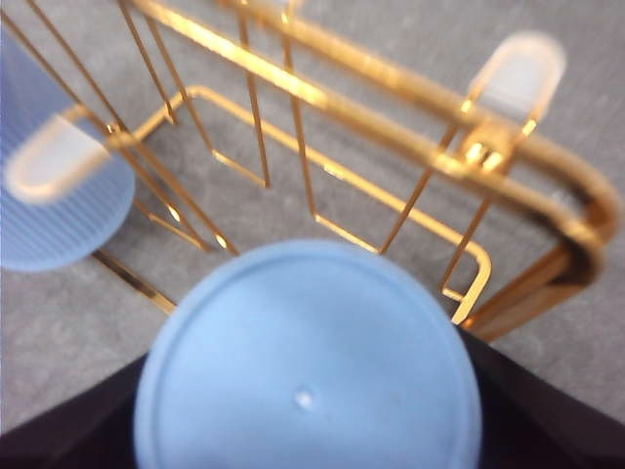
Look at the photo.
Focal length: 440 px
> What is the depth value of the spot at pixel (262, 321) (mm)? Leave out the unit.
92
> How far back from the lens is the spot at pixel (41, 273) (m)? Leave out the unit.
0.255
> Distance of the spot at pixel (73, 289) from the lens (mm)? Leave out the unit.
250
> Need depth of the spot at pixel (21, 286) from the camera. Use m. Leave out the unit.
0.252
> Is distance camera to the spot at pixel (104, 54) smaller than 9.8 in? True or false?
false
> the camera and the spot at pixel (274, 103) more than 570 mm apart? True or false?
false
